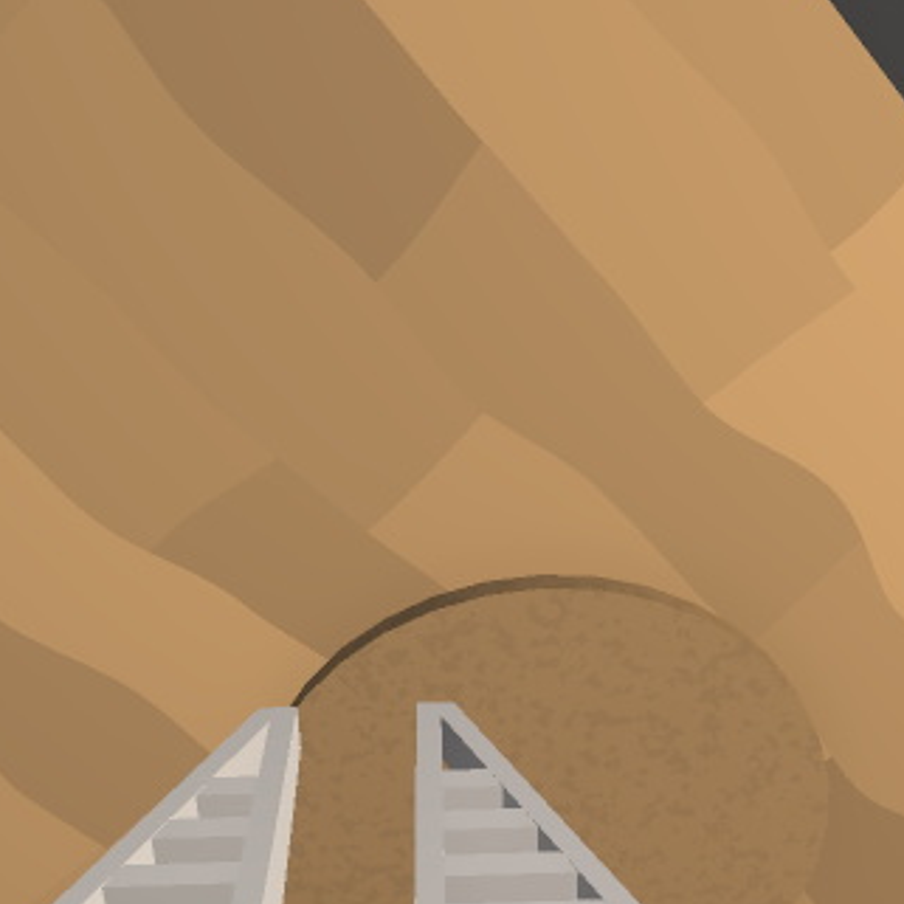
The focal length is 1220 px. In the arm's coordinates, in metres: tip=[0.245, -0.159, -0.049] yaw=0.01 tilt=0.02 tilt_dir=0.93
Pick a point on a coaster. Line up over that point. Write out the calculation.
Coaster: pixel (592, 730)
Where the gripper would land: (366, 569)
Error right in the image ≈ 0.033 m
Error up in the image ≈ -0.027 m
Image right, in the arm's axes = (cos(yaw), sin(yaw)) = (cos(0.01), sin(0.01)) = (1.000, 0.010)
Image up, in the arm's axes = (-sin(yaw), cos(yaw)) = (-0.010, 1.000)
Move = error right × image right + error up × image up = 0.033 × (1.000, 0.010) + (-0.027) × (-0.010, 1.000) = (0.033, -0.027) m
Goal = tip + move = (0.245, -0.159) + (0.033, -0.027) = (0.278, -0.186) m
Distance to move = √(0.033² + (-0.027)²) = 0.043 m
Lined up before moving (within 0.02 m)? 0.043 ≥ 0.02, so no
